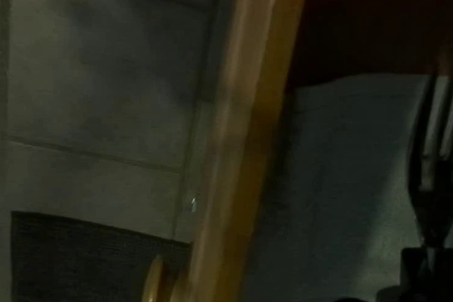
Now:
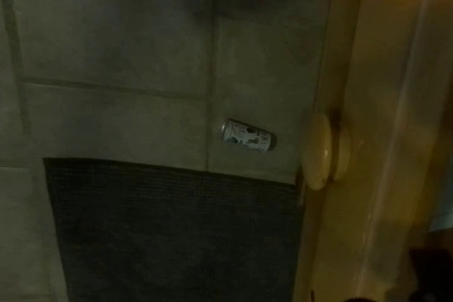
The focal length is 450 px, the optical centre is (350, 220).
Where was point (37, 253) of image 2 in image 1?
out of view
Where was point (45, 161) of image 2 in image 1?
[13, 213]
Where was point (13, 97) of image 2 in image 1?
out of view
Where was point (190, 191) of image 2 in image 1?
[152, 256]
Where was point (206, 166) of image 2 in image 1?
[172, 234]
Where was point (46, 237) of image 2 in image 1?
[0, 286]
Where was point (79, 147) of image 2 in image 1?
[48, 203]
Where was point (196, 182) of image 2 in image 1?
[160, 249]
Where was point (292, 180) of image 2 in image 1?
hidden
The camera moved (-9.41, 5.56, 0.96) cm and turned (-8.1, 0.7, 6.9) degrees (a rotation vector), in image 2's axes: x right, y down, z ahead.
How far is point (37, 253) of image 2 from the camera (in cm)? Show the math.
Match in image 1: out of view, so can't triangulate
Estimated depth ≈ 94.5 cm
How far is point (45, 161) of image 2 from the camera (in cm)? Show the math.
Match in image 1: (13, 213)
Lens distortion: small
With the camera's turn undone = (13, 213) rotated by (8.1, -0.7, -6.9) degrees = (0, 190)
Shift in x = 0 − 45 = -45 px
Pixels from centre = 0 − 350 = -350 px
Depth = (focal length × move right − pixels from centre × move ahead) ÷ shift = (450 × (-9.41) − (-350) × 0.96) ÷ (-45) = (-4234.5 − (-336)) ÷ (-45) = -3898.5 ÷ (-45) = 86.6 cm
